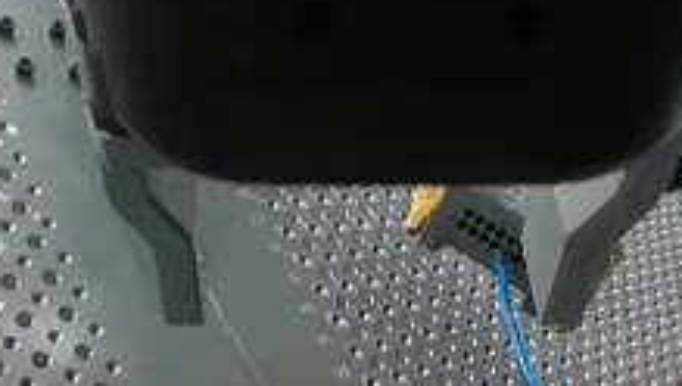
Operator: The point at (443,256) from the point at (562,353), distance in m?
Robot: Straight line: 0.10 metres.
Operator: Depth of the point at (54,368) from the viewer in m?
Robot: Maybe 0.39 metres.
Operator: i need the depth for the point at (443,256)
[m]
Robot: The depth is 0.60 metres.
